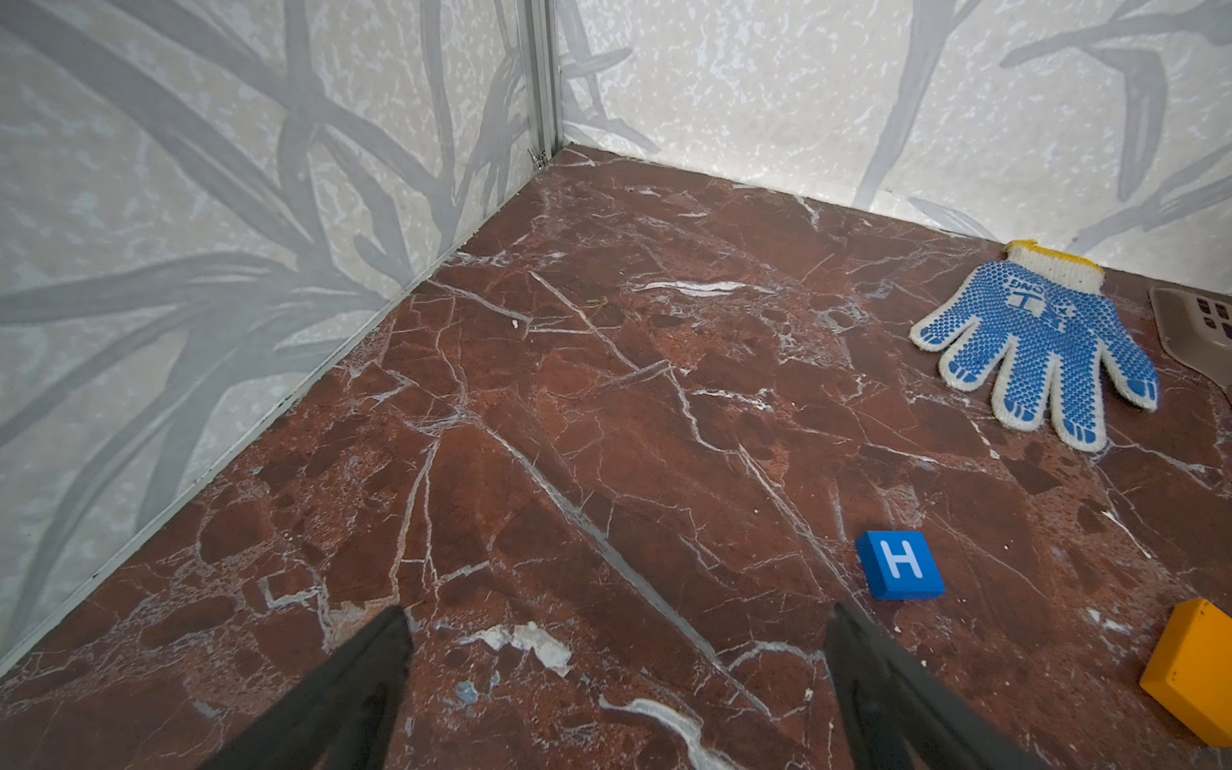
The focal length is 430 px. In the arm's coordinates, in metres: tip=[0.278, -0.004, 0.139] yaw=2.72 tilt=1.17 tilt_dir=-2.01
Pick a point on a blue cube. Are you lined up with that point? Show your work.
Blue cube: pixel (896, 557)
Where the gripper would land if lowered vertically: (597, 709)
Gap right in the image: about 0.154 m
Gap up in the image: about 0.058 m
Image right, in the arm's axes = (cos(yaw), sin(yaw)) = (cos(2.72), sin(2.72)) = (-0.912, 0.409)
Image up, in the arm's axes = (-sin(yaw), cos(yaw)) = (-0.409, -0.912)
Move = gap right * image right + gap up * image up = 0.154 * (-0.912, 0.409) + 0.058 * (-0.409, -0.912) = (-0.164, 0.010) m
Goal = tip + move = (0.278, -0.004) + (-0.164, 0.010) = (0.114, 0.006) m
Length of the move = sqrt((-0.164)^2 + 0.010^2) = 0.164 m
Lined up (within 0.02 m)? 0.164 >= 0.02, so no
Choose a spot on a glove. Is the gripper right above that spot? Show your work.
Glove: pixel (1028, 311)
Where the gripper would land if lowered vertically: (597, 709)
Gap right in the image: about 0.348 m
Gap up in the image: about 0.247 m
Image right, in the arm's axes = (cos(yaw), sin(yaw)) = (cos(2.72), sin(2.72)) = (-0.912, 0.409)
Image up, in the arm's axes = (-sin(yaw), cos(yaw)) = (-0.409, -0.912)
Move = gap right * image right + gap up * image up = 0.348 * (-0.912, 0.409) + 0.247 * (-0.409, -0.912) = (-0.418, -0.083) m
Goal = tip + move = (0.278, -0.004) + (-0.418, -0.083) = (-0.140, -0.087) m
Length of the move = sqrt((-0.418)^2 + (-0.083)^2) = 0.426 m
Lined up (within 0.02 m)? 0.426 >= 0.02, so no
